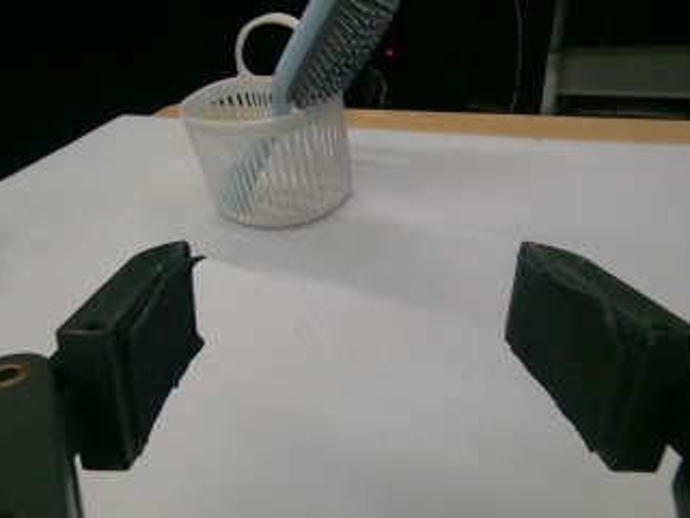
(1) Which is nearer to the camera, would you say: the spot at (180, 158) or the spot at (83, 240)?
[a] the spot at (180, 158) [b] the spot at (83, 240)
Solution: b
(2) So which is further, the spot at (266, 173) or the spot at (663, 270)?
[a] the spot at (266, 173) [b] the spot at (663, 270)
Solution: a
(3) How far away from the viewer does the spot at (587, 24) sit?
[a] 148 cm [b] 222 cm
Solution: a
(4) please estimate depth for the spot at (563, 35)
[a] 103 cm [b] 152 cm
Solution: b
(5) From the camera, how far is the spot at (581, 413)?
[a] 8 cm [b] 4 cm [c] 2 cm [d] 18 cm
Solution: a
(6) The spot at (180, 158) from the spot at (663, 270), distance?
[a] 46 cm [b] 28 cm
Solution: a
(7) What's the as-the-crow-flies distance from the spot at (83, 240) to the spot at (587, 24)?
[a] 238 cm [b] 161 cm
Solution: b
